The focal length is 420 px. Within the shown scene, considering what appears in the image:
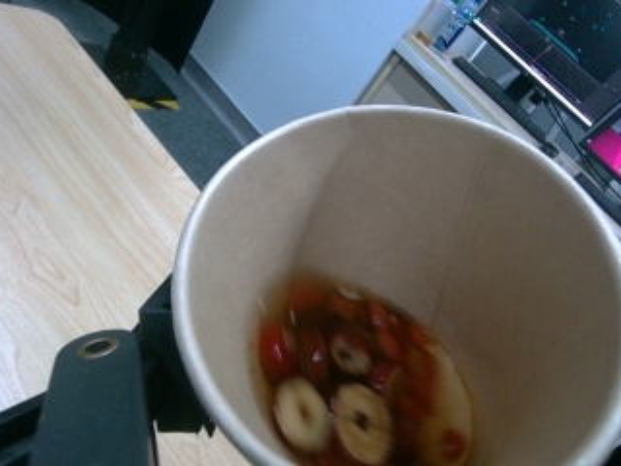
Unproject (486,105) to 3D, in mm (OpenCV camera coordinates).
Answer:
(544, -394, 1266)

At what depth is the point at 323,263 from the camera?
4.63 inches

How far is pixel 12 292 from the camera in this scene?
0.327 metres

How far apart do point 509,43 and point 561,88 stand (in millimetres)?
252

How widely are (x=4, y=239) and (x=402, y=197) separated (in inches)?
14.17

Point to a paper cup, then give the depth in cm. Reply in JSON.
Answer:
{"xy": [406, 282], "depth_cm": 12.4}

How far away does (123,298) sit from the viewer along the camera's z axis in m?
0.369

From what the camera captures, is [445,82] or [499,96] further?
[499,96]

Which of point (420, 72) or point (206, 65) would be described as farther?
point (206, 65)

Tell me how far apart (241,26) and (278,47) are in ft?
0.629

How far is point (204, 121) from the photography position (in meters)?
1.698

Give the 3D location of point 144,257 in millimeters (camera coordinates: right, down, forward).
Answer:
(-155, 23, 407)

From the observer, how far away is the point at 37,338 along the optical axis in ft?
1.032

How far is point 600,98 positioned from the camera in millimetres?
1373

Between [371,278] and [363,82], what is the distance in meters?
1.405

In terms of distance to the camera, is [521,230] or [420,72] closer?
[521,230]

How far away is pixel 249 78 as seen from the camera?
1677 mm

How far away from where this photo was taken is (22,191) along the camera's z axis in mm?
386
